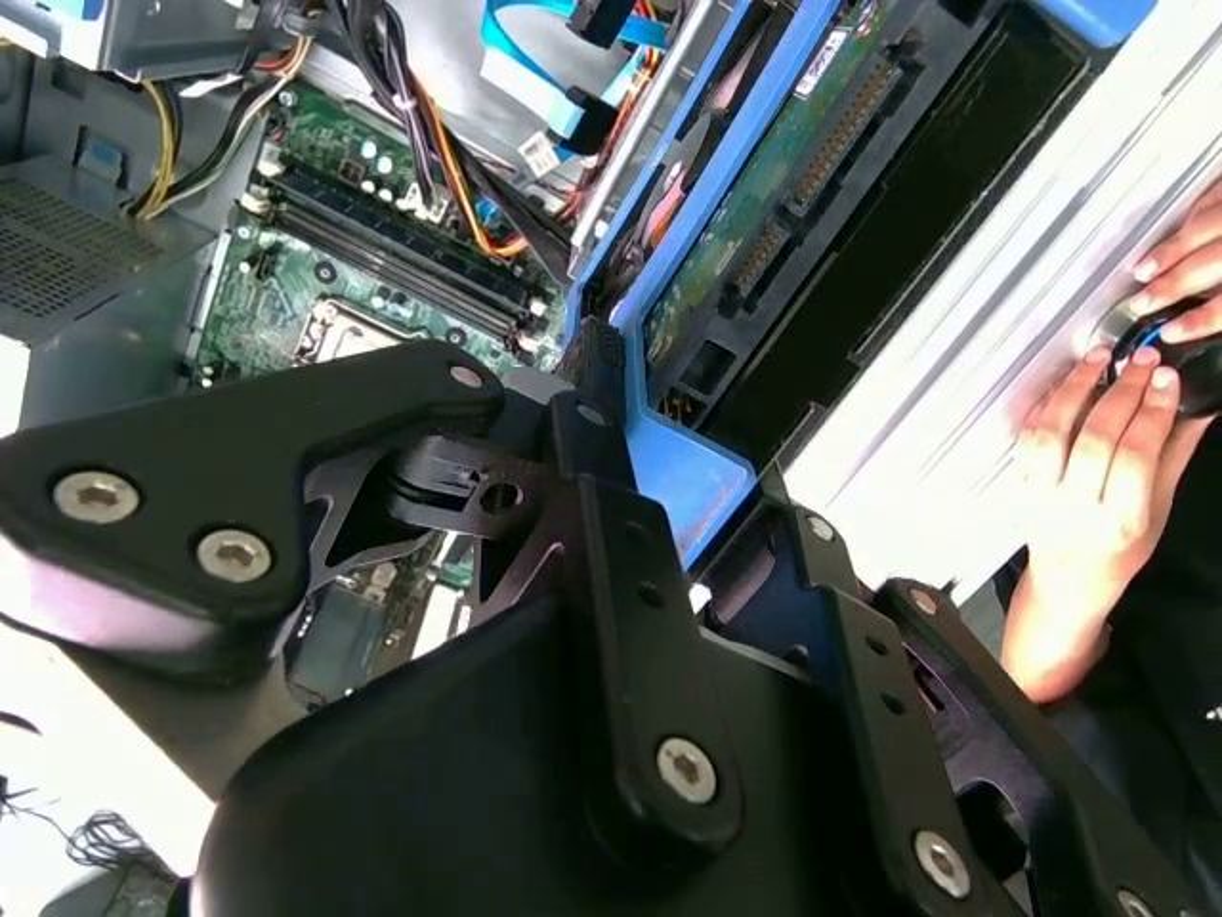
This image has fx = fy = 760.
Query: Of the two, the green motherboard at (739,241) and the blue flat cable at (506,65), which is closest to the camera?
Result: green motherboard
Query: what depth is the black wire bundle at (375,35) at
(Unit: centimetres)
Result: 28.7
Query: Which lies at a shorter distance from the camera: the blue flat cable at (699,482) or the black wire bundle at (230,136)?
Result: blue flat cable
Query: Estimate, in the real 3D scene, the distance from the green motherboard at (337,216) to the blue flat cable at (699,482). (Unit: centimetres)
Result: 31.7
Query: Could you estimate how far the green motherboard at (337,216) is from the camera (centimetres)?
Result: 37.9
